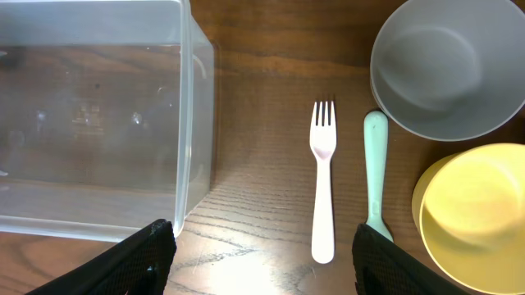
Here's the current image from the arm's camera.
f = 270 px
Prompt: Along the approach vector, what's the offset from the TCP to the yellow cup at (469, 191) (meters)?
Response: 0.14m.

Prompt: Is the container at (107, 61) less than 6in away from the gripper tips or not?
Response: No.

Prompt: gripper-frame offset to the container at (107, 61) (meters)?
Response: 0.17m to the left, 0.04m up, 0.23m forward.

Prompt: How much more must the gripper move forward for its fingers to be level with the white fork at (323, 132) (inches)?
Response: 7in.

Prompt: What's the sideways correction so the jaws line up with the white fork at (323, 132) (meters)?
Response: 0.06m to the right.

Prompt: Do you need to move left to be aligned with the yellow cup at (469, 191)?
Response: No.

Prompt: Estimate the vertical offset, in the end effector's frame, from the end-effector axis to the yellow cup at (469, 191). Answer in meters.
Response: 0.07m down.

